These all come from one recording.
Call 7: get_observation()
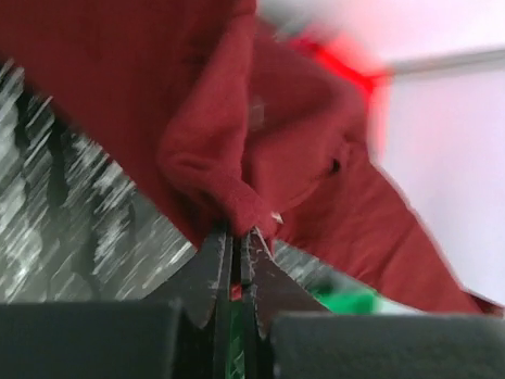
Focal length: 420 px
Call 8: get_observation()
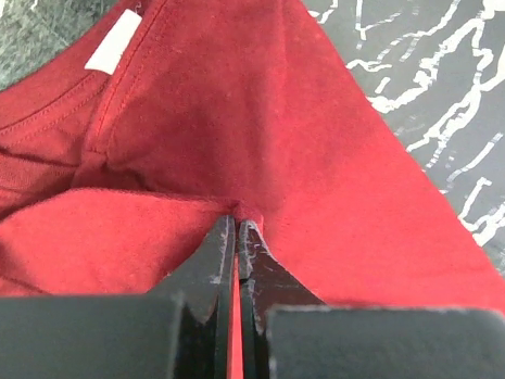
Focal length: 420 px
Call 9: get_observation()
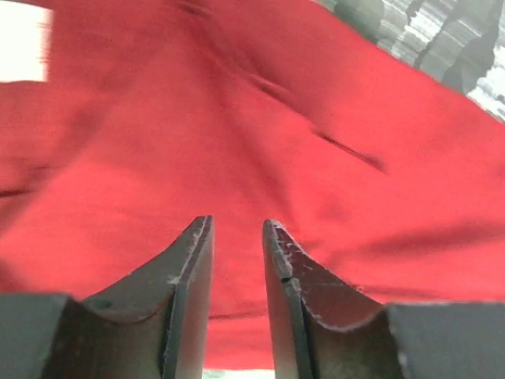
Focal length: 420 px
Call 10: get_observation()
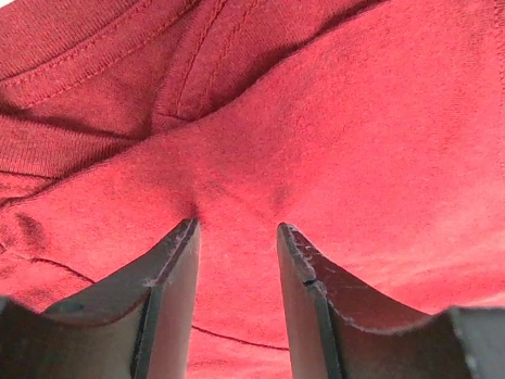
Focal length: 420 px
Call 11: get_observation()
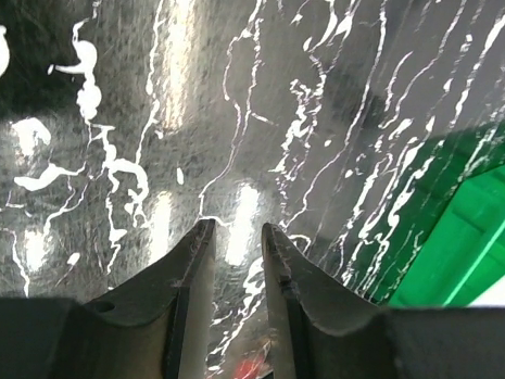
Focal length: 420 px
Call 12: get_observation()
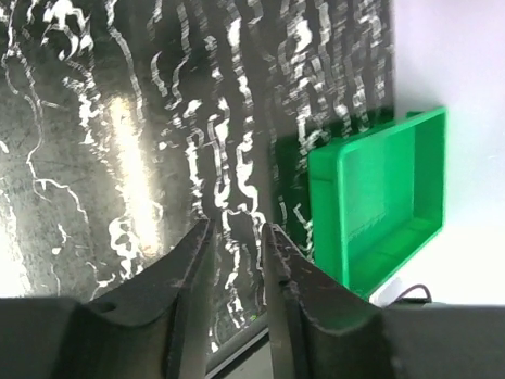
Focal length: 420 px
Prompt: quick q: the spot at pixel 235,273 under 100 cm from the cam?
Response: yes

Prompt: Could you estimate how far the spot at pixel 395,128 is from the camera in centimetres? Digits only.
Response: 63.6

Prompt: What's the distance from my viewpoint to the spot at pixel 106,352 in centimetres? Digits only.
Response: 4.8

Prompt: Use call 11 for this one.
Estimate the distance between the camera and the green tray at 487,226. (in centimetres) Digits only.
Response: 45.1

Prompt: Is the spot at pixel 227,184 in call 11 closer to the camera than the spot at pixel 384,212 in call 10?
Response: no

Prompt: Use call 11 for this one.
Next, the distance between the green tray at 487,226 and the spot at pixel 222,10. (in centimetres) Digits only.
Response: 40.6

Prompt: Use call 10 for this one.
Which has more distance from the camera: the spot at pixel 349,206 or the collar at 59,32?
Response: spot at pixel 349,206

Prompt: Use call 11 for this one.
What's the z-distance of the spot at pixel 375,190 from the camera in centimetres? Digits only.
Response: 34.3

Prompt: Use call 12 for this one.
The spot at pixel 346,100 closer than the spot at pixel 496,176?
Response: yes

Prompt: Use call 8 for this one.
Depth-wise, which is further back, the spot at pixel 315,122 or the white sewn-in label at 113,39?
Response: spot at pixel 315,122

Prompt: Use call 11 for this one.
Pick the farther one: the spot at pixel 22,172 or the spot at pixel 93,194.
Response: spot at pixel 93,194

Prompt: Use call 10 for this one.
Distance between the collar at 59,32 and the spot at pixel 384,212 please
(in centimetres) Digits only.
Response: 13.1

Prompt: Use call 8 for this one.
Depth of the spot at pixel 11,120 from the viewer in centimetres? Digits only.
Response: 19.8

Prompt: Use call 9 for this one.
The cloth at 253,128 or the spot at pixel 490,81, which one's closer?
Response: cloth at 253,128

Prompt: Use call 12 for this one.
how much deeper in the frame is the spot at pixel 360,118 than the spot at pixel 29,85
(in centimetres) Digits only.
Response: 36.4

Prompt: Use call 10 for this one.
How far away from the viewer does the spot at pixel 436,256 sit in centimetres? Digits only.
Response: 20.3

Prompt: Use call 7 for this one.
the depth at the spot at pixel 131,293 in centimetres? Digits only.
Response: 53.7

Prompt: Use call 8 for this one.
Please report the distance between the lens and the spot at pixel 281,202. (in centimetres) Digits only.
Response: 27.9

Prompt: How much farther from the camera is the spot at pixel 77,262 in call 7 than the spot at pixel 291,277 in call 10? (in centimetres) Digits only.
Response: 36.1

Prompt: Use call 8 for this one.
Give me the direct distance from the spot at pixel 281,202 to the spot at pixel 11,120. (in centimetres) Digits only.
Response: 16.2

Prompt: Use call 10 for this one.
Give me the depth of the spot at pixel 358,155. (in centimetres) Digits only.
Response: 14.8

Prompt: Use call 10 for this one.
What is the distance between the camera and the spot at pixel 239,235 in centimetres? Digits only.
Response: 16.4

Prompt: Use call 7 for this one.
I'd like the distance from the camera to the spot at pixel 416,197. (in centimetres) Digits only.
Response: 92.2

